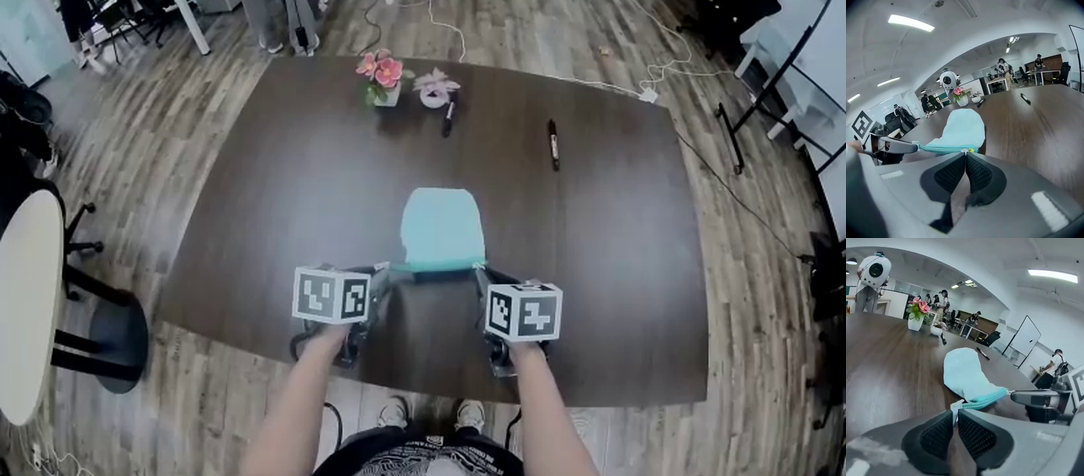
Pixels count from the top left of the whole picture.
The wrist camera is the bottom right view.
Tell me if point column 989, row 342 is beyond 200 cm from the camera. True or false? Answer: true
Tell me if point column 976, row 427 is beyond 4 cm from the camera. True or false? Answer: true
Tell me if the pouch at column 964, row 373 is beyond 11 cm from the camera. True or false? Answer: true
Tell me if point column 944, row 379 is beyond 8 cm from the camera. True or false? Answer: true
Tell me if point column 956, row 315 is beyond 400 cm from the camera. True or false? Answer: true
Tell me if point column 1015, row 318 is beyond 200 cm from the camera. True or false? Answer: true
